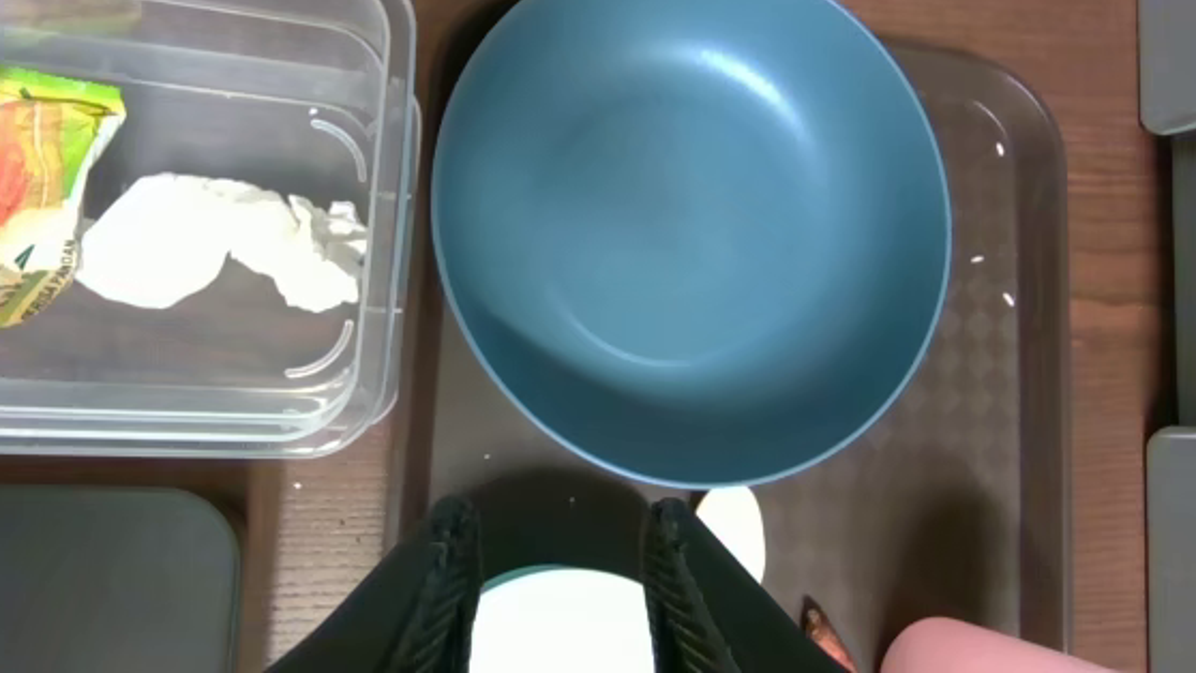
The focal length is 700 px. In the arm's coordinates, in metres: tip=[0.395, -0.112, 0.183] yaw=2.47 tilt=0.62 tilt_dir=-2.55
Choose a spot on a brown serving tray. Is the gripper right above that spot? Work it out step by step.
Brown serving tray: at (918, 526)
Going straight down, the gripper lands at: (454, 430)
Error right in the image ~ 0.210 m
Error up in the image ~ -0.045 m
Image right, in the arm's axes = (cos(yaw), sin(yaw)) = (cos(2.47), sin(2.47)) = (-0.783, 0.622)
Image up, in the arm's axes = (-sin(yaw), cos(yaw)) = (-0.622, -0.783)
Move = error right * image right + error up * image up = 0.210 * (-0.783, 0.622) + (-0.045) * (-0.622, -0.783) = (-0.136, 0.166) m
New position = tip + move = (0.395, -0.112) + (-0.136, 0.166) = (0.259, 0.054) m
Length of the move = sqrt((-0.136)**2 + 0.166**2) = 0.215 m
Lined up (within 0.02 m)? 0.215 >= 0.02, so no
